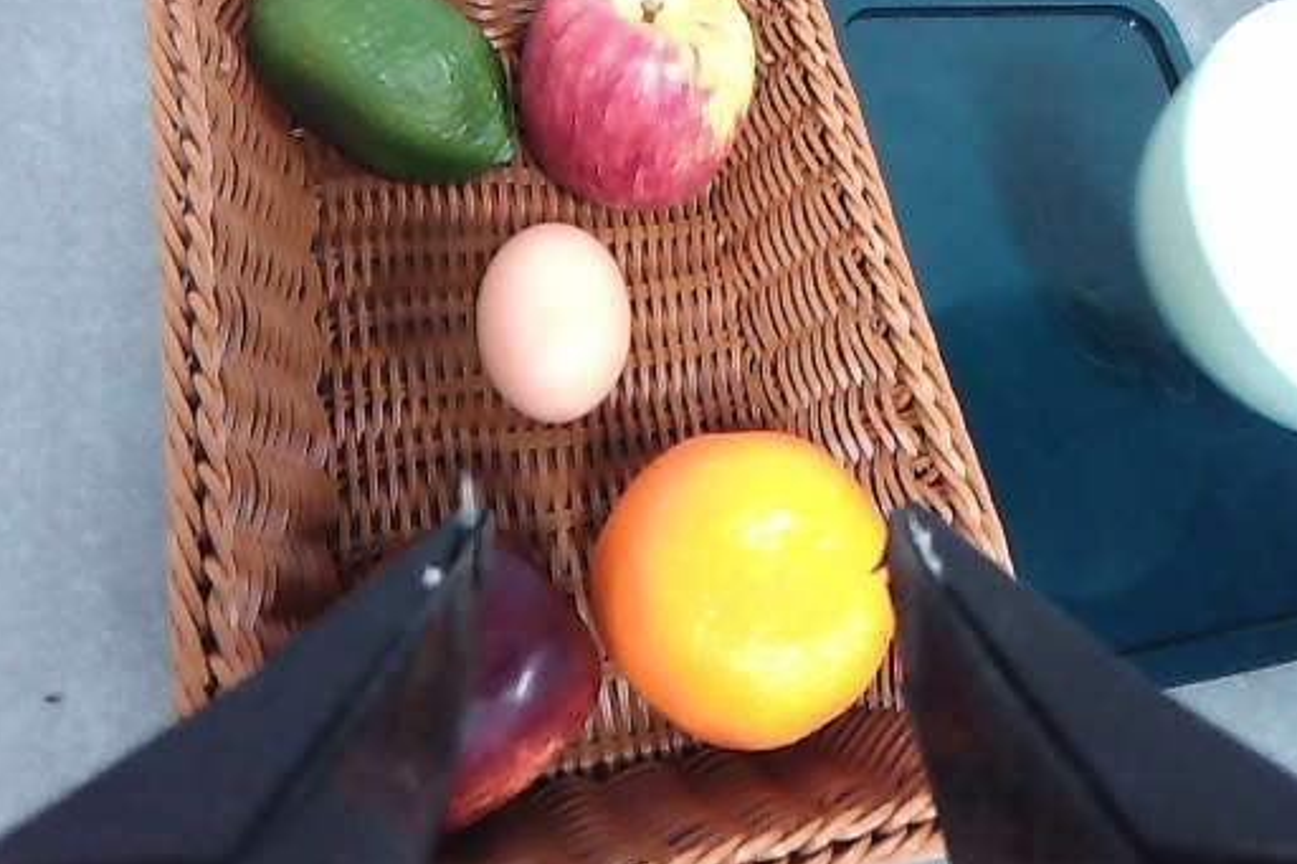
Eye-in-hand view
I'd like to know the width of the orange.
~7.4 cm.
